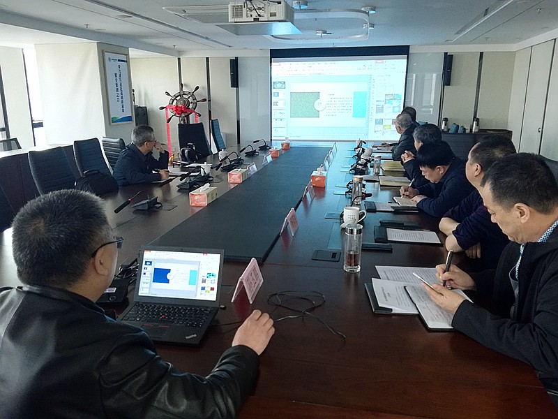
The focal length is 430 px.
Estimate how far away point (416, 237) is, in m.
2.209
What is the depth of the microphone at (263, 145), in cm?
604.5
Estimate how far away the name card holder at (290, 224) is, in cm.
238.8
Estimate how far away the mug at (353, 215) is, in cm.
246.3
